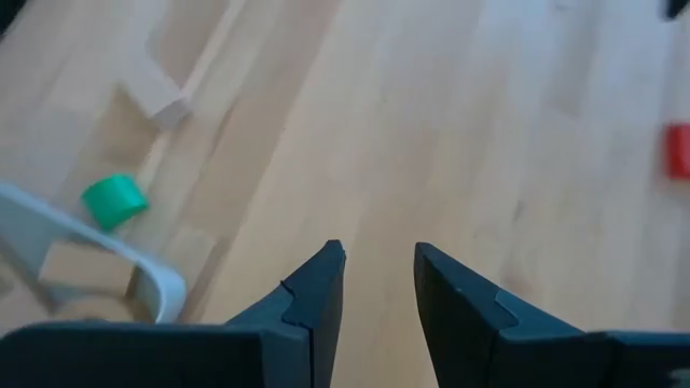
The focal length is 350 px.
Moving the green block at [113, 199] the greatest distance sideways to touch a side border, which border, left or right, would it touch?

Right

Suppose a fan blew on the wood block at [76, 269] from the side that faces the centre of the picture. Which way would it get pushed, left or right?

Left

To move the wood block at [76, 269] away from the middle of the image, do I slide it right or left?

Left

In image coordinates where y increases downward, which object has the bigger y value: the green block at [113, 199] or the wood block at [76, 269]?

The wood block

